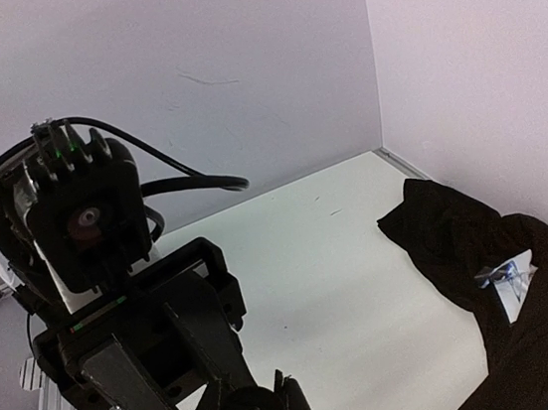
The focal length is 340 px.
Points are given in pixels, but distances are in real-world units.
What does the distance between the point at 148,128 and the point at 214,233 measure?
0.248 meters

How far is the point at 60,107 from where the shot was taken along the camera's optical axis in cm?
53.0

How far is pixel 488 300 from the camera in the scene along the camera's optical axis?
392 mm

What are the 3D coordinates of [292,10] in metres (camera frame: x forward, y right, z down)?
(0.602, 0.041, -0.384)

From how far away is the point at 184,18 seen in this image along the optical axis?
1.775 feet

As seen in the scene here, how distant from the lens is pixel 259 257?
1.972 feet

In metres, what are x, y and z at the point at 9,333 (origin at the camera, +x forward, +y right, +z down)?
(0.544, -0.565, 0.273)

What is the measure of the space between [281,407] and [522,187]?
565mm

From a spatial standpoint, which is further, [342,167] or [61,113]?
[342,167]

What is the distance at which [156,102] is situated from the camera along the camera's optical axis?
60.1cm

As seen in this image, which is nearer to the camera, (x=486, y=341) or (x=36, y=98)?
(x=486, y=341)

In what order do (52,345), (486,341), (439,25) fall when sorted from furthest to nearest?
1. (439,25)
2. (486,341)
3. (52,345)

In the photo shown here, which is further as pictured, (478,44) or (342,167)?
(342,167)

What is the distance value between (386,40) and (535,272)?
1.745 ft

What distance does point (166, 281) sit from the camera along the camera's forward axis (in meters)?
0.147

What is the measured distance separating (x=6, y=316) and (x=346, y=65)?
0.964m

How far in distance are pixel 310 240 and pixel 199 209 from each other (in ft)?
0.877

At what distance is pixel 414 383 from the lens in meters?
0.356

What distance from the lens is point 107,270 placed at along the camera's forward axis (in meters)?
0.108

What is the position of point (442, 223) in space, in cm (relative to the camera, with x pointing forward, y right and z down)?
(49.0, 26.2, 2.7)

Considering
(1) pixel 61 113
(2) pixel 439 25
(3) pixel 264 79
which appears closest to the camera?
(2) pixel 439 25

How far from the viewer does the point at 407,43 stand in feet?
1.930

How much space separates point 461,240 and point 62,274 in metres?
0.504
